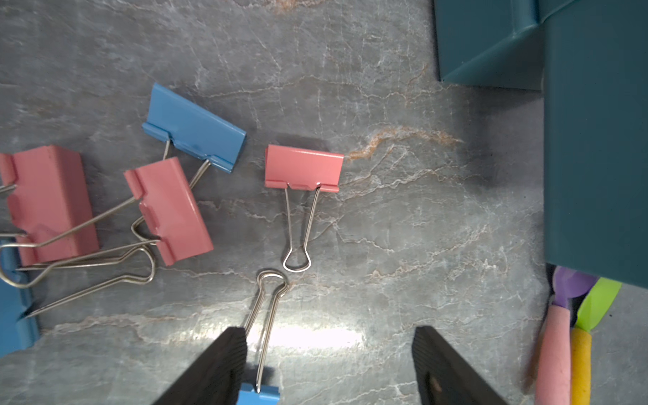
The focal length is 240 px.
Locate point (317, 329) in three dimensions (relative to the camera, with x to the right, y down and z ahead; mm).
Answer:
(-5, 88, 177)

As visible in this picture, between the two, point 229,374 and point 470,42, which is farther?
point 470,42

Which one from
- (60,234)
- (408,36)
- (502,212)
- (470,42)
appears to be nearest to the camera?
(60,234)

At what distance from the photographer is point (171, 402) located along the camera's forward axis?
6.2 centimetres

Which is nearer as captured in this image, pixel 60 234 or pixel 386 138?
pixel 60 234

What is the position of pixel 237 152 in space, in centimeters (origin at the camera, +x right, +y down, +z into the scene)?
(-5.3, -2.9, 14.8)

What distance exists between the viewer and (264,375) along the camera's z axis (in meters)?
0.164

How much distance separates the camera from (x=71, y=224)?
11.6 centimetres

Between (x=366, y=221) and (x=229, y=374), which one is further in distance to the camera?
(x=366, y=221)

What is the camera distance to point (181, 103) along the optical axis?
0.132m

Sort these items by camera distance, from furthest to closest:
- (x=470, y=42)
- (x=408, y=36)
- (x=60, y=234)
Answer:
(x=408, y=36)
(x=470, y=42)
(x=60, y=234)

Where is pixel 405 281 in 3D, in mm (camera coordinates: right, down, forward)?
(69, 63, 204)

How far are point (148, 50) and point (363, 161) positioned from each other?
0.504 ft

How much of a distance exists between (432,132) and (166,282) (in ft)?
0.752

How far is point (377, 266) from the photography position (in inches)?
7.65

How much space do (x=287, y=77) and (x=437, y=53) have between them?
14.4cm

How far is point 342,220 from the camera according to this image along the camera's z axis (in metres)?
0.184

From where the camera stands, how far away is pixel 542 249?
0.881 feet

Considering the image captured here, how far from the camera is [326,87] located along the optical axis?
18.0 cm

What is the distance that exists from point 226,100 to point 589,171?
0.215 m

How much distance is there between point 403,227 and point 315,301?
92 millimetres

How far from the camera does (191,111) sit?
0.135m

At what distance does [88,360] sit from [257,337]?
0.090m
